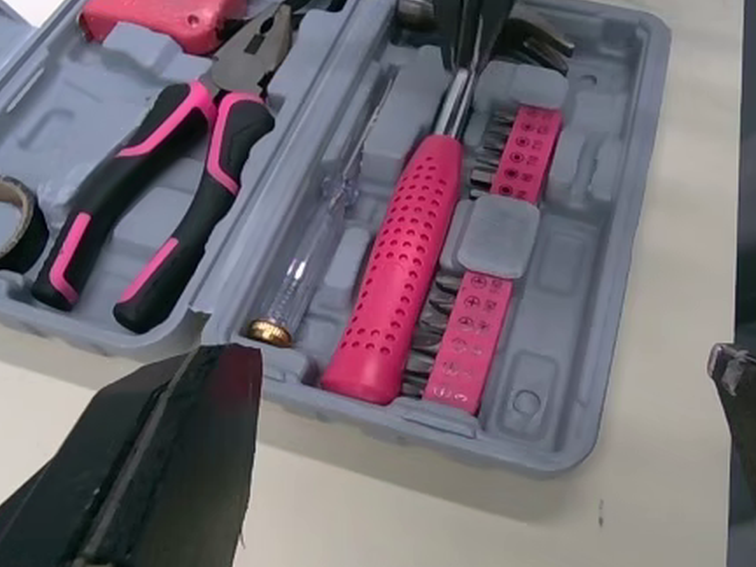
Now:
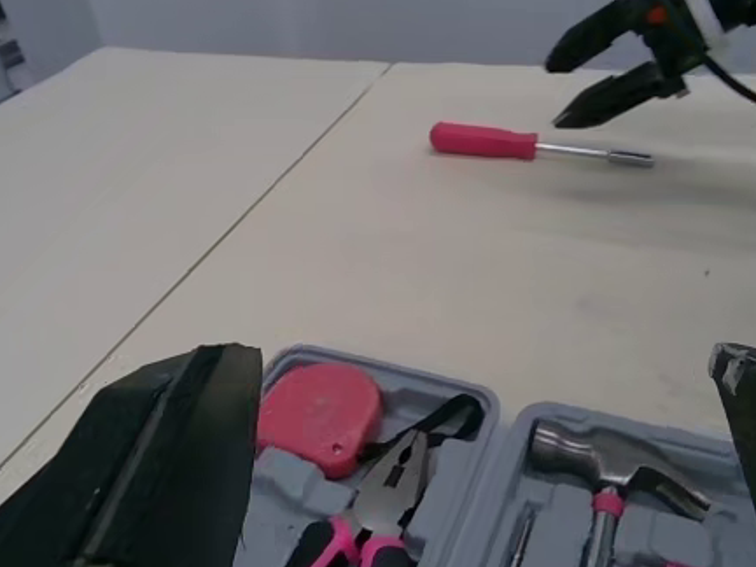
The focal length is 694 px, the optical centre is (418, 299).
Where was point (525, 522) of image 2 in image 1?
[389, 80]
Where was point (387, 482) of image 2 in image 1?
[247, 49]
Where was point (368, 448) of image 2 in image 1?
[227, 23]
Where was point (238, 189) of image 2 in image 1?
out of view
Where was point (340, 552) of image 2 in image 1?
[196, 107]
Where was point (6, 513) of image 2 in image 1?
on the gripper
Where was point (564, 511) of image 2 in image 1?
[426, 68]
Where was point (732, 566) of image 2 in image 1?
[584, 109]
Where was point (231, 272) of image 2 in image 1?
out of view
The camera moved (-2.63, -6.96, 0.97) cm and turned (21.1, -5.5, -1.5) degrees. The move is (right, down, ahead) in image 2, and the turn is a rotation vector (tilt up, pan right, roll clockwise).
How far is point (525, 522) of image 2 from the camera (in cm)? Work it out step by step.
In image 1: (389, 80)
Lens distortion: small
Corrected for the turn = (389, 80) rotated by (-21.1, 5.5, 1.5) degrees = (458, 343)
Parallax in y = 343 - 522 = -179 px
Pixels from centre = 343 - 299 = 44 px
Depth = (focal length * move down - pixels from centre * move ahead) / parallax = (694 * (-6.96) - 44 * 0.97) / (-179) = (-4830.24 - 42.68) / (-179) = -4872.92 / (-179) = 27.2 cm
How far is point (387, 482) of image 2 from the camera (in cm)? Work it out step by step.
In image 1: (247, 49)
Lens distortion: small
Corrected for the turn = (247, 49) rotated by (-21.1, 5.5, 1.5) degrees = (328, 314)
Parallax in y = 314 - 482 = -168 px
Pixels from centre = 314 - 299 = 15 px
Depth = (focal length * move down - pixels from centre * move ahead) / parallax = (694 * (-6.96) - 15 * 0.97) / (-168) = (-4830.24 - 14.55) / (-168) = -4844.79 / (-168) = 28.8 cm
